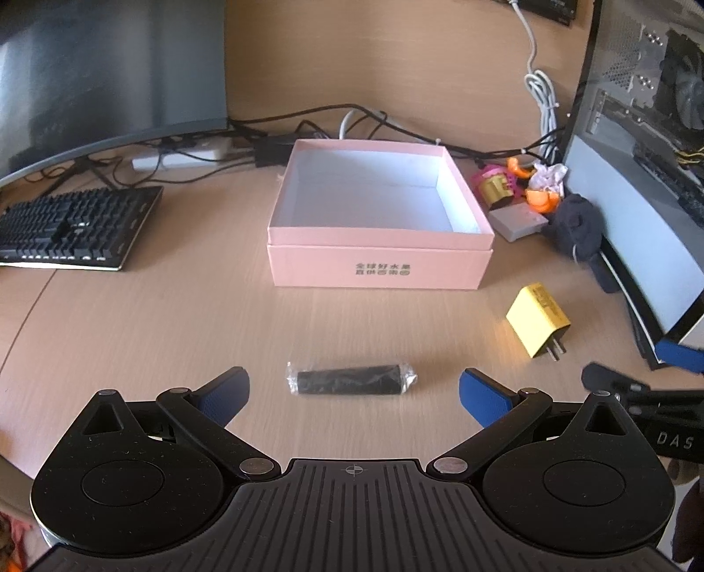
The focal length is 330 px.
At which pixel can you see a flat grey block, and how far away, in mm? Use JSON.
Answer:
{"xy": [516, 221], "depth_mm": 375}

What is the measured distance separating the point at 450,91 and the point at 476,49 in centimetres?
8.8

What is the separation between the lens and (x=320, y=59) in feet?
1.371

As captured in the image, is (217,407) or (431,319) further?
(431,319)

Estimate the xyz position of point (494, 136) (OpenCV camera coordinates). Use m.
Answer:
(0.244, -0.268, 0.488)

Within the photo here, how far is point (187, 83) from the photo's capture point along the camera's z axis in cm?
32.8

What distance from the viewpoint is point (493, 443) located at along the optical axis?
6.9cm

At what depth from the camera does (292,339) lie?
0.894 feet

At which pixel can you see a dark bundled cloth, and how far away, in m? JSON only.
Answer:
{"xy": [576, 229], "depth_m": 0.325}

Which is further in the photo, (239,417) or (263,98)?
(263,98)

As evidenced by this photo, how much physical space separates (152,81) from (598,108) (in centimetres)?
66.5

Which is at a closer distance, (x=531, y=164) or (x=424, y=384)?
(x=424, y=384)

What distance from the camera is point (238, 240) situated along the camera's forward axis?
0.357m

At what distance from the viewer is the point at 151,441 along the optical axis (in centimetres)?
6.1

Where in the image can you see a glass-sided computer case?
(638, 153)

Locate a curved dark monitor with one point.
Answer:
(105, 70)

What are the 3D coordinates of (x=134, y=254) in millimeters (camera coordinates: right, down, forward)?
(-266, -45, 336)

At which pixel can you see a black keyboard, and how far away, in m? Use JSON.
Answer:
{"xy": [75, 226], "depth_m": 0.320}

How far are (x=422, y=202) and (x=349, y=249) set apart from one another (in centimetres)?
18.4

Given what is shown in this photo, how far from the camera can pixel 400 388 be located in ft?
0.748

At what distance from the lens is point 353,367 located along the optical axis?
23.8 cm

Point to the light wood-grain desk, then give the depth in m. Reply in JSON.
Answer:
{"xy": [154, 316], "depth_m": 0.279}

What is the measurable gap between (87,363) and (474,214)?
1.342 ft
